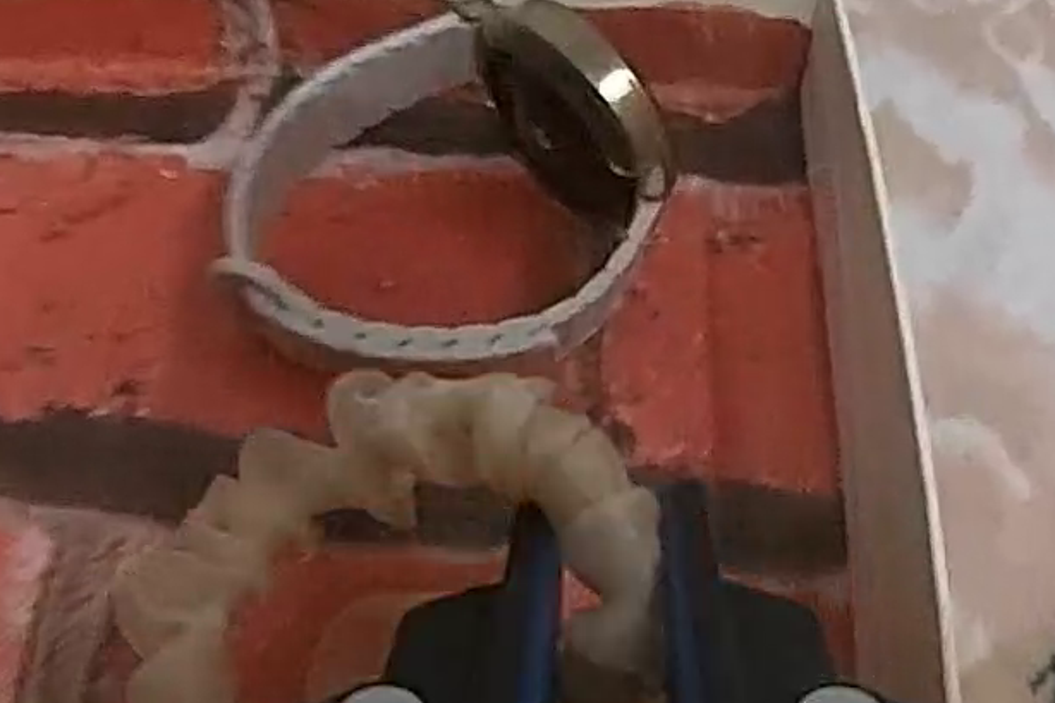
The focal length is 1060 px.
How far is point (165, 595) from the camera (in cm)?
11.4
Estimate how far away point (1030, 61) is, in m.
0.232
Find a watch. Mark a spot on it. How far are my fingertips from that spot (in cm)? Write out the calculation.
Where the fingertips would meet: at (612, 526), depth ≈ 12.9 cm
Watch: at (576, 110), depth ≈ 17.2 cm
Ahead = object depth - fingertip depth = 17.2 - 12.9 = 4.3 cm
Right of the fingertips ≈ -0.5 cm
Down from the fingertips ≈ -5.7 cm
Total distance = sqrt(ahead^2 + right^2 + down^2) = sqrt(4.3^2 + (-0.5)^2 + (-5.7)^2) = 7.2 cm
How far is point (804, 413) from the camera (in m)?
0.171
